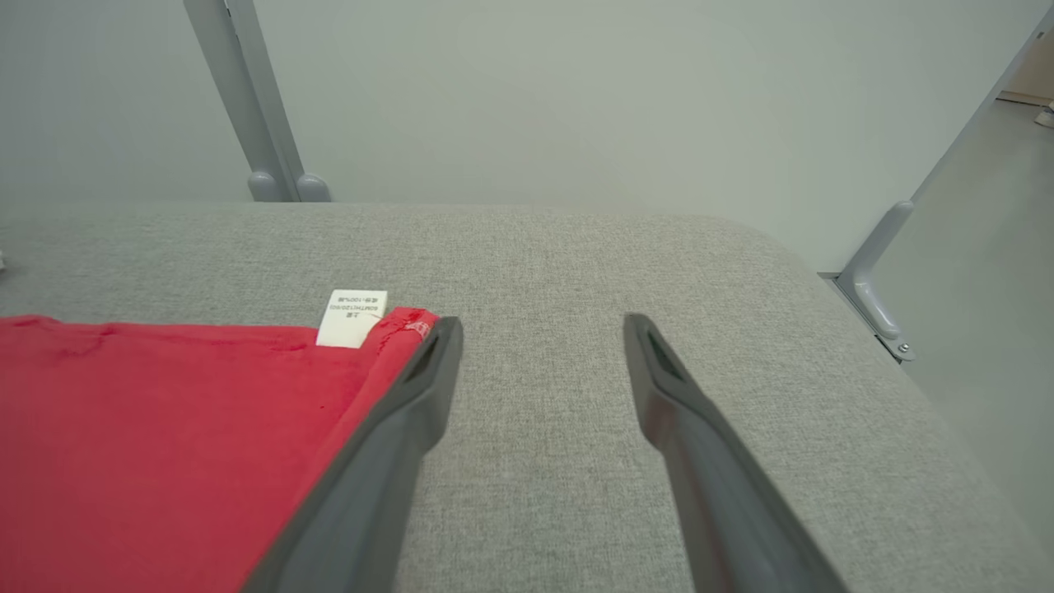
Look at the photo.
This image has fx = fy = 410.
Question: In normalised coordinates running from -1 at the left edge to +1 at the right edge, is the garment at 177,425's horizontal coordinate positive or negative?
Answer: Negative

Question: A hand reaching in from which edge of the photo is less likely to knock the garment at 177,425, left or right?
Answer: Right

